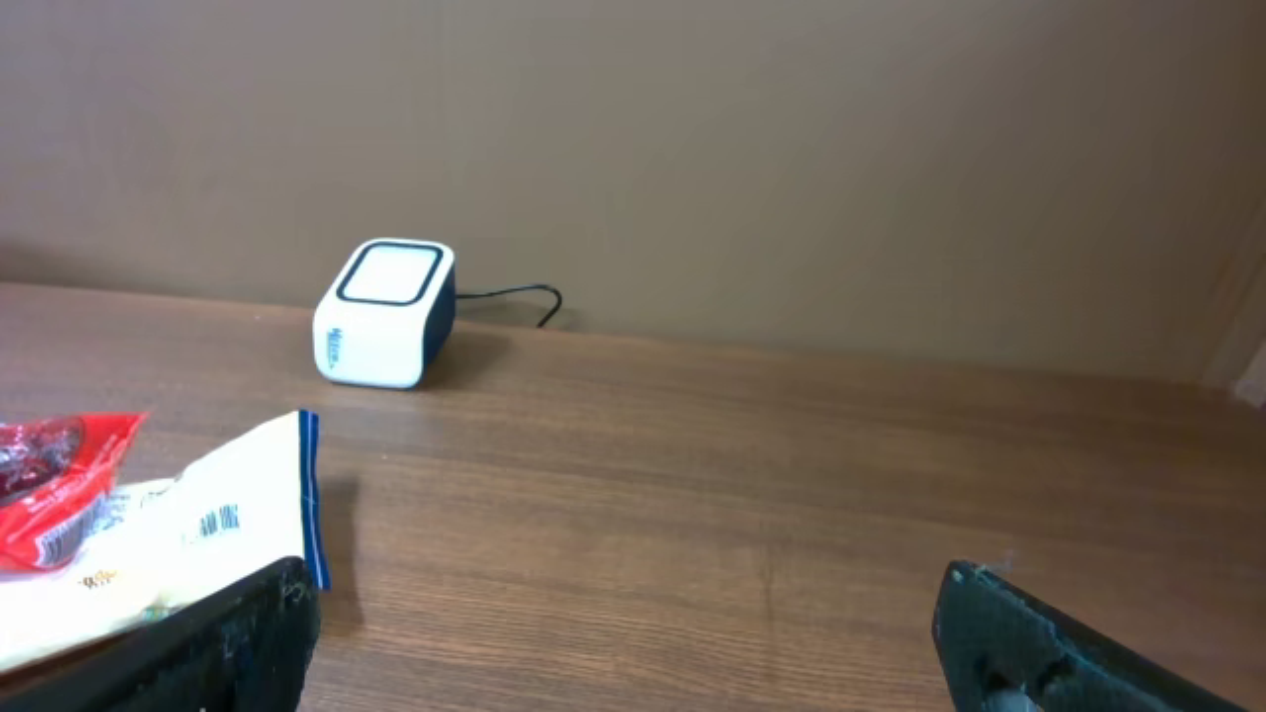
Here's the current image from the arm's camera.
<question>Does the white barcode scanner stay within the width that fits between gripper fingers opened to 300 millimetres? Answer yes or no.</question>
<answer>Yes.</answer>
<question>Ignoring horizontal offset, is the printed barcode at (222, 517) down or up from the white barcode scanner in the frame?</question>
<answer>down</answer>
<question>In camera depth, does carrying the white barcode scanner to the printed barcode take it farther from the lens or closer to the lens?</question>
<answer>closer</answer>
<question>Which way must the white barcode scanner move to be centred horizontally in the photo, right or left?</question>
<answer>right</answer>
